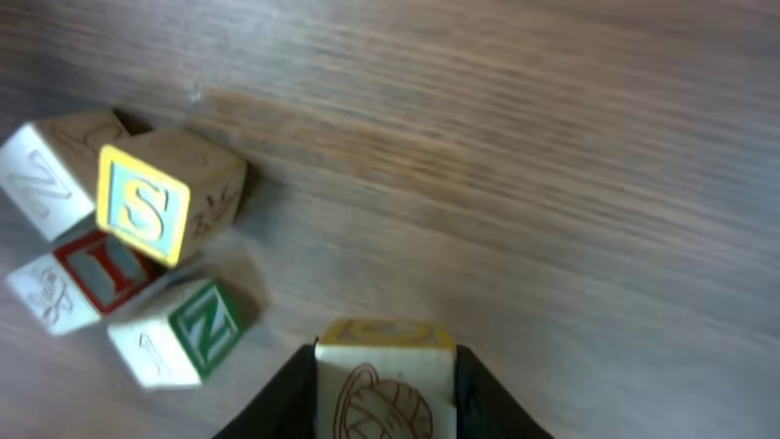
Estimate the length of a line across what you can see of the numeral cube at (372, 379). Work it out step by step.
Physical size ≈ 2.8 cm
Edge pixels: (317, 379), (453, 379)
Apparent size = 453 - 317 = 136 px
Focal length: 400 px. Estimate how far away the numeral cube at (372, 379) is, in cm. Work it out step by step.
Depth = focal length * physical size / apparent size = 400 * 2.8 / 136 = 8.2 cm
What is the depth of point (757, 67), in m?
0.095
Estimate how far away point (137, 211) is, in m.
0.117
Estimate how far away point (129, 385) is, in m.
0.205
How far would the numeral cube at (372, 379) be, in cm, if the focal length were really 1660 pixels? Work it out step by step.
Depth = focal length * physical size / apparent size = 1660 * 2.8 / 136 = 34.2 cm
